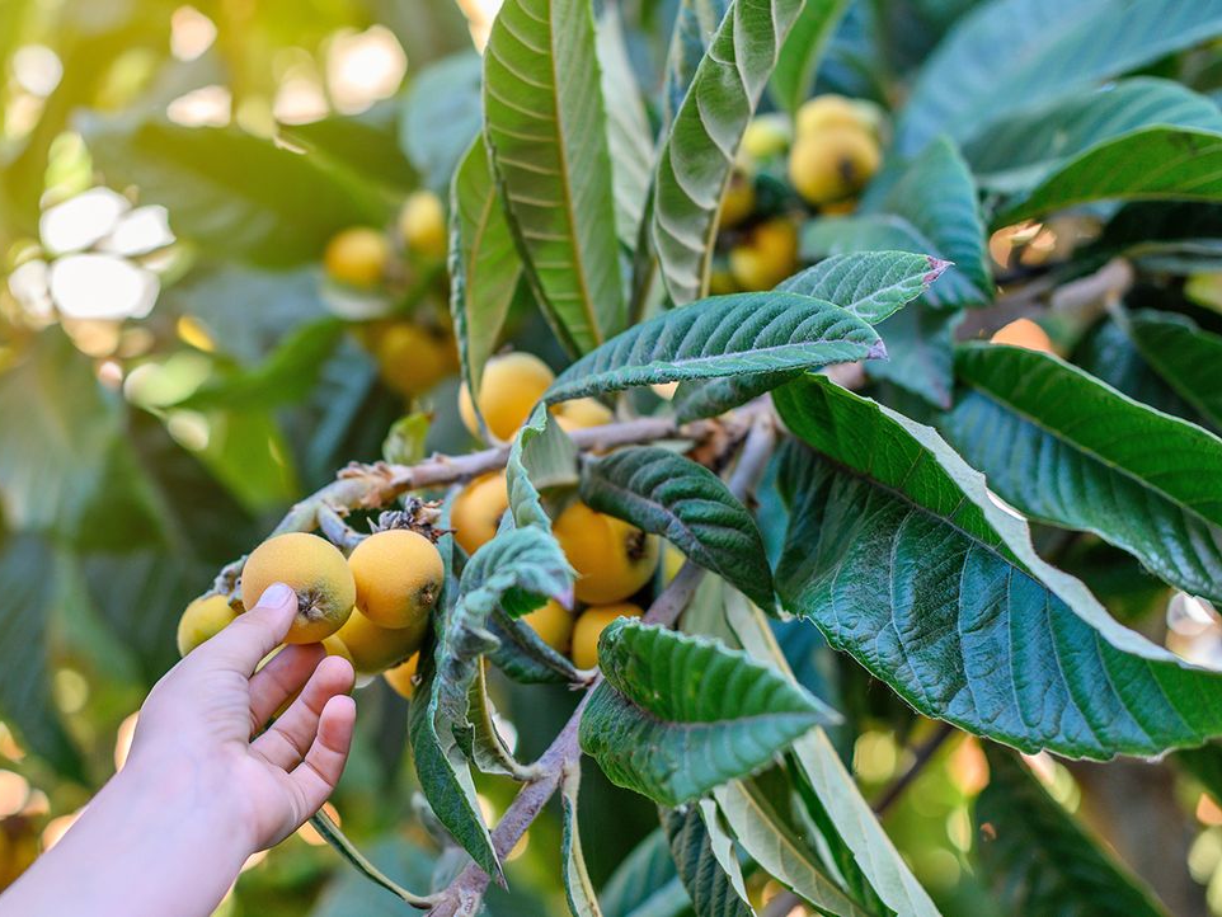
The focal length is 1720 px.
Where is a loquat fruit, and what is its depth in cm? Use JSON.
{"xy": [305, 581], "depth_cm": 52.7}
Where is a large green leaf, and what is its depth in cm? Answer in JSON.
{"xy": [460, 662], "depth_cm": 48.9}
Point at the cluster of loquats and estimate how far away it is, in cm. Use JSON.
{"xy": [573, 526], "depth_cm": 60.7}
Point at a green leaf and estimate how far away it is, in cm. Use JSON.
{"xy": [722, 346], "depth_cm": 52.9}
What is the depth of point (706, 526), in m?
0.569
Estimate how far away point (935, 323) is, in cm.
68.8
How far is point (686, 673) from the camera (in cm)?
48.4
